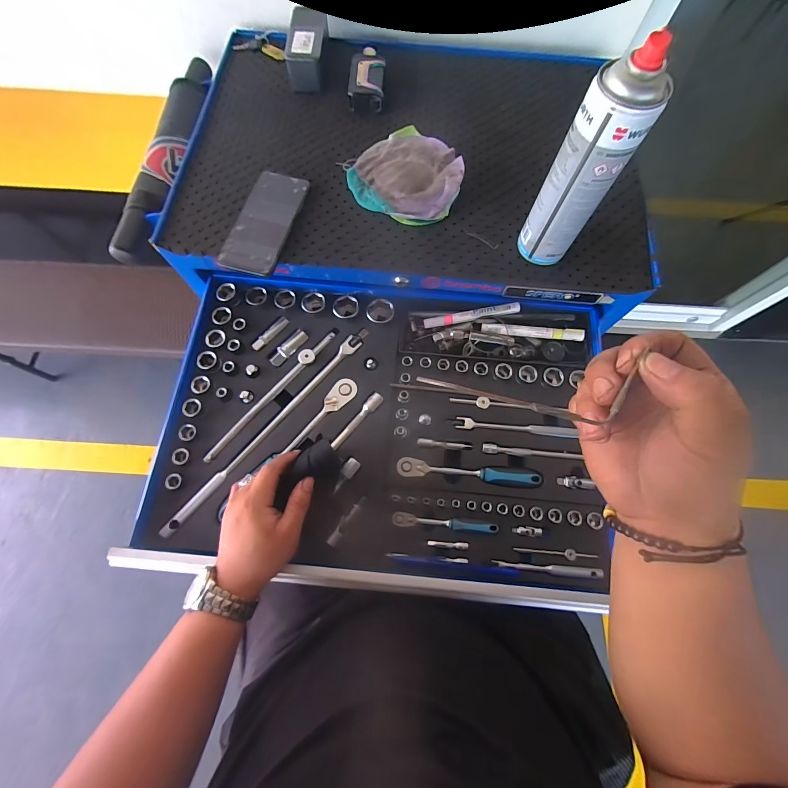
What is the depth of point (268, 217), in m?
0.46
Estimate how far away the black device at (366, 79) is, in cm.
54.7
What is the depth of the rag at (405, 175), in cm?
49.5
